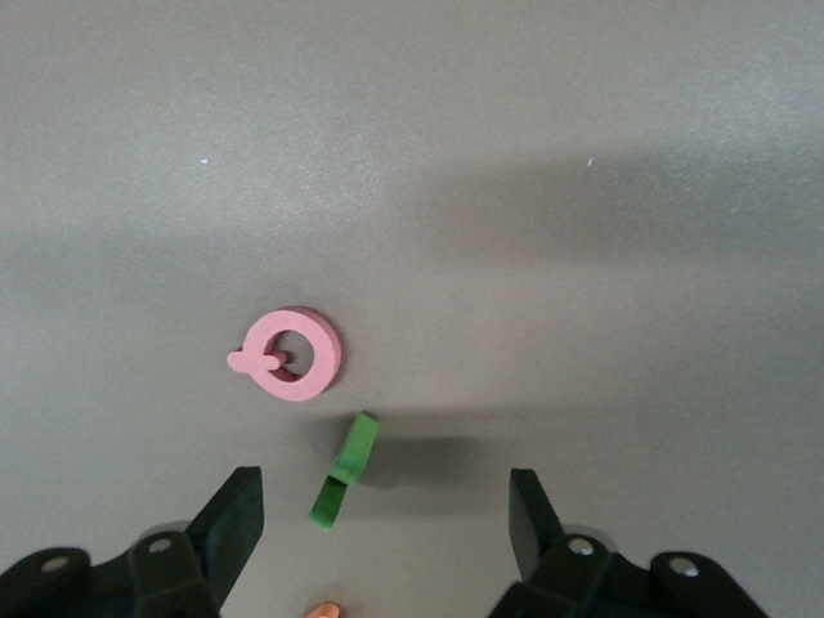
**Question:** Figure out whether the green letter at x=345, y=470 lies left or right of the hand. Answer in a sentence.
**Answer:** With the gripper as reference, the green letter at x=345, y=470 sits to the left.

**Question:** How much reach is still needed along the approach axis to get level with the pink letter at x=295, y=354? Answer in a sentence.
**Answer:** Moving straight along its axis, the tool tip reaches the level of the pink letter at x=295, y=354 after 1.8cm.

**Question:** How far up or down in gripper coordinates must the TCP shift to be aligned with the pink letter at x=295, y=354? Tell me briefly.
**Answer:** You'd move 4.6cm up.

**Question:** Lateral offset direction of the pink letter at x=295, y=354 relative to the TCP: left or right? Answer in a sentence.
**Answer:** Measured against the claw, the pink letter at x=295, y=354 lies left.

